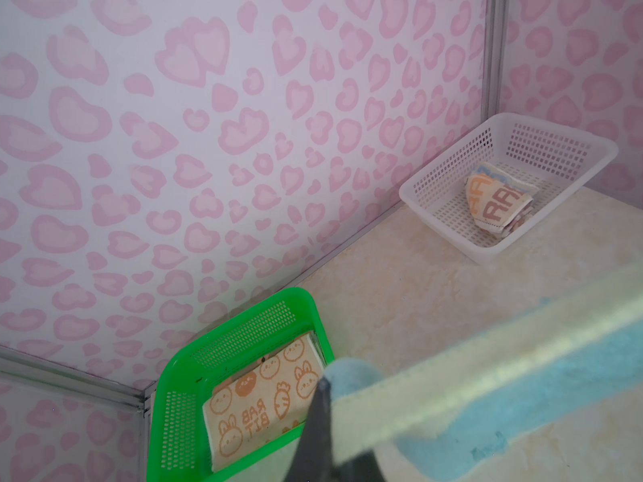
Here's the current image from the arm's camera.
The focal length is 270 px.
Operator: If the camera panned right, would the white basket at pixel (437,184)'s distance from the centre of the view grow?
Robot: no
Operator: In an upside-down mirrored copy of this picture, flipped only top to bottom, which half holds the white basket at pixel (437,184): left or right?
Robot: right
